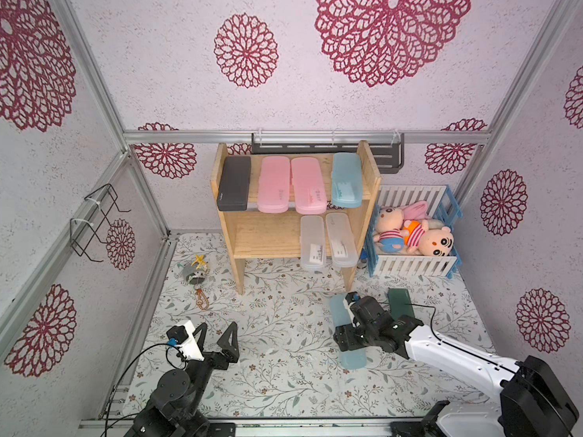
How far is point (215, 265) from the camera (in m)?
1.13
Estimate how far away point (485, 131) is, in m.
0.96
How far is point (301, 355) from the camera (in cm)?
90.1
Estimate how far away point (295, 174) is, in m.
0.75
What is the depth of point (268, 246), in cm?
90.8
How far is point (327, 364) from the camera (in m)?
0.88
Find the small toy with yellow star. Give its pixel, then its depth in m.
(197, 273), 1.027 m
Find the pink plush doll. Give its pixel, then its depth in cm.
(391, 221), 106.4 cm
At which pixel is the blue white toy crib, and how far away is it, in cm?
(442, 205), 116.7 cm
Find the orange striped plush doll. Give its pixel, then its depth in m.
(429, 237), 1.027 m
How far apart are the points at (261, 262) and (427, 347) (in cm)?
71.4
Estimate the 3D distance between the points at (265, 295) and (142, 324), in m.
0.43
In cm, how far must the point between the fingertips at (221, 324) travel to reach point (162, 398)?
22.8
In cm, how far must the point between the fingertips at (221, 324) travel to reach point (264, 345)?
24.7
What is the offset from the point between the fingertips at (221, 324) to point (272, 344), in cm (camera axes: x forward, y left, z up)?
20.6, -11.1, -10.9
